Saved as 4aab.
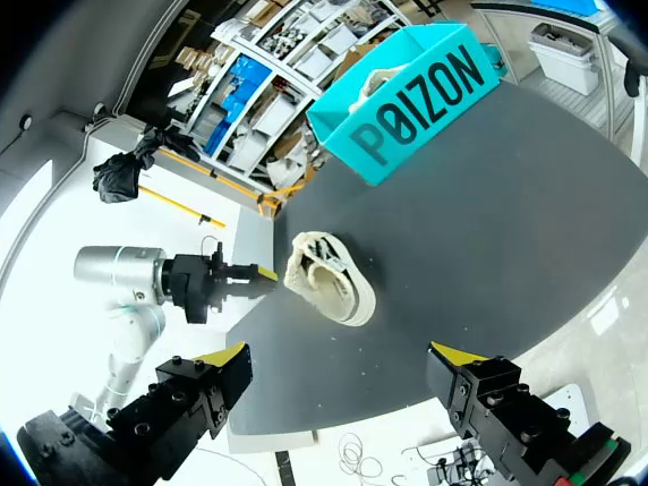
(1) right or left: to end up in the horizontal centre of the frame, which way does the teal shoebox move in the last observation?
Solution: left
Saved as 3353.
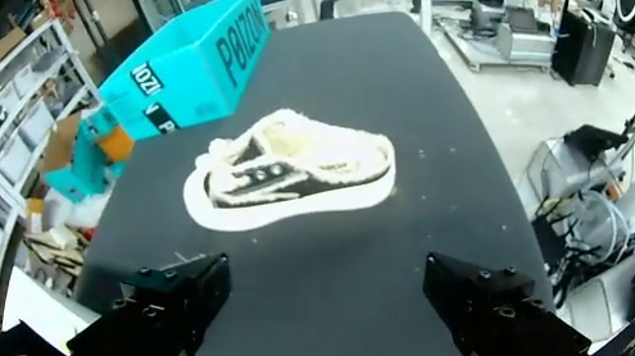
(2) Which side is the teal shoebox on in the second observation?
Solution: left
